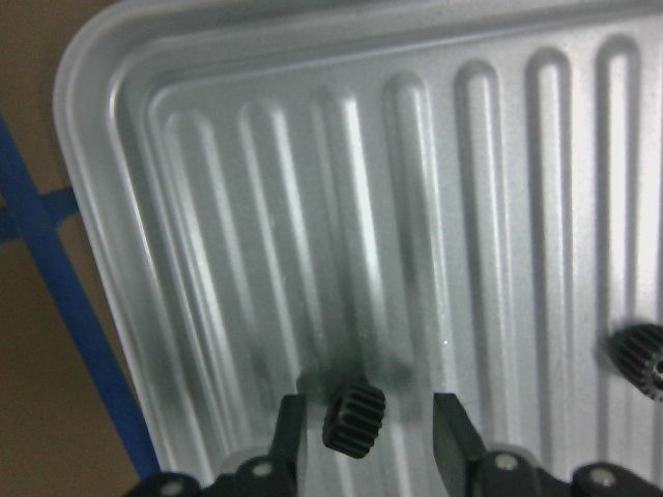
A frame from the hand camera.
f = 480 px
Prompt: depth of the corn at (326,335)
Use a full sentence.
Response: No corn in view, so I can't say.

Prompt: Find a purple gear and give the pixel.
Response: I can't see the purple gear here.

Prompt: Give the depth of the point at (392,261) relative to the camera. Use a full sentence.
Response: Measured from the camera, the point at (392,261) is 14.8 cm away.

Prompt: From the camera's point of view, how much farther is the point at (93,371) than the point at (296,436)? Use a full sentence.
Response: Depth-wise, the point at (93,371) exceeds the point at (296,436) by 2.5 cm.

